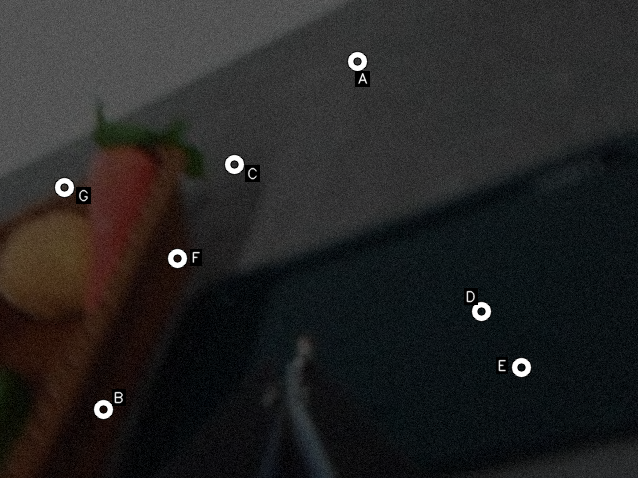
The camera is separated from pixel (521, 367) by 362 mm.
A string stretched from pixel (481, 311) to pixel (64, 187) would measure 527 mm.
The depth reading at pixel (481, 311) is 398 mm.
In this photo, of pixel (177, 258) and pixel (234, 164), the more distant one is pixel (234, 164).
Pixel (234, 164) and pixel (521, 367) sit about 341 mm from each other.
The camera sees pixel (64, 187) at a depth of 830 mm.
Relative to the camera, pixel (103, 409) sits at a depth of 462 mm.
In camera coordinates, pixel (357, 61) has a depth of 672 mm.
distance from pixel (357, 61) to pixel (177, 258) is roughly 214 mm
